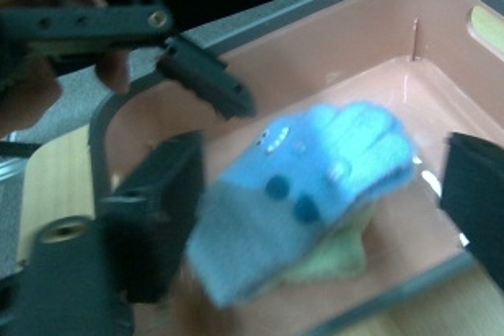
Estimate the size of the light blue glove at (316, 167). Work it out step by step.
Physical span ≈ 12.6 cm
Edge pixels: (191, 262), (389, 114)
Span in the image = √((389 - 191)² + (262 - 114)²) = 247 px
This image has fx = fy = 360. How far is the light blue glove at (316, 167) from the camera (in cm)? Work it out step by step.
Depth = focal length × physical span / span in the image = 360 × 12.6 / 247 = 18.4 cm
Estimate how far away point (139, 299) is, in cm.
7.4
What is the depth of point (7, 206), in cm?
113.4
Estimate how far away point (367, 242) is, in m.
0.232
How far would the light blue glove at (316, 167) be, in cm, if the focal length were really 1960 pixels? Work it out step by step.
Depth = focal length × physical span / span in the image = 1960 × 12.6 / 247 = 100.0 cm
